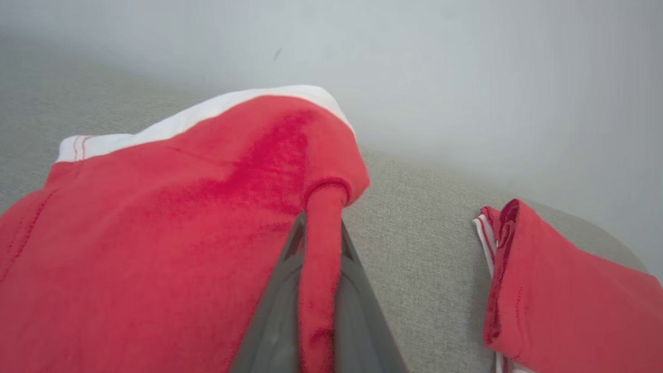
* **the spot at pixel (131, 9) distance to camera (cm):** 39
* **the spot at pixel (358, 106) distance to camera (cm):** 41
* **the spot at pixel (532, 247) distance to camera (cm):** 19
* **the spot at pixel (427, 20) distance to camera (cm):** 33
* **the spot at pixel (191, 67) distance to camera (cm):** 43
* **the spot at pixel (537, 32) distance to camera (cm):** 31
